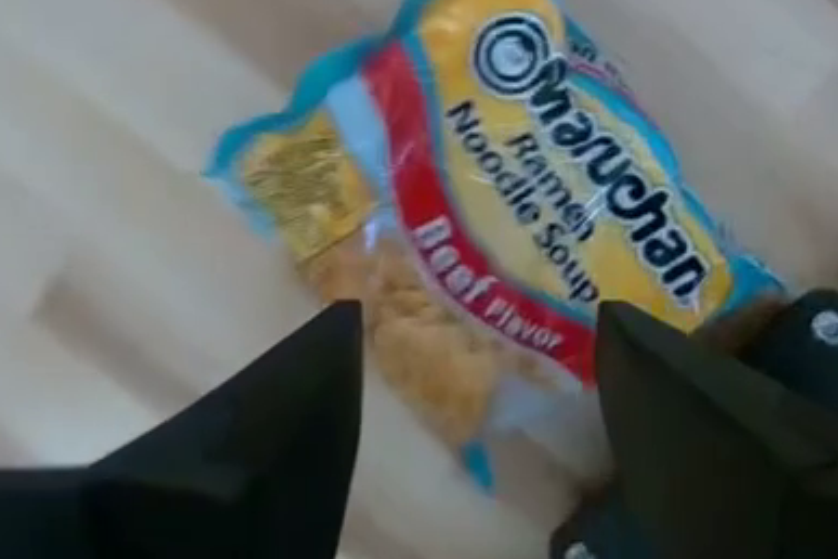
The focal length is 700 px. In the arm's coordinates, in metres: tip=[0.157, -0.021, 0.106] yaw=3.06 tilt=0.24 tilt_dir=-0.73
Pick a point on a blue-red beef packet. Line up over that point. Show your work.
Blue-red beef packet: at (518, 230)
Where the gripper would land: (513, 218)
Offset right in the image ≈ 0.001 m
Offset up in the image ≈ -0.003 m
Image right, in the arm's axes = (cos(yaw), sin(yaw)) = (cos(3.06), sin(3.06)) = (-0.997, 0.082)
Image up, in the arm's axes = (-sin(yaw), cos(yaw)) = (-0.082, -0.997)
Move = offset right × image right + offset up × image up = 0.001 × (-0.997, 0.082) + (-0.003) × (-0.082, -0.997) = (-0.001, 0.003) m
Target = tip + move = (0.157, -0.021) + (-0.001, 0.003) = (0.156, -0.018) m
Distance to move = √((-0.001)² + 0.003²) = 0.003 m
Lined up before moving (within 0.02 m)? 0.003 < 0.02, so yes
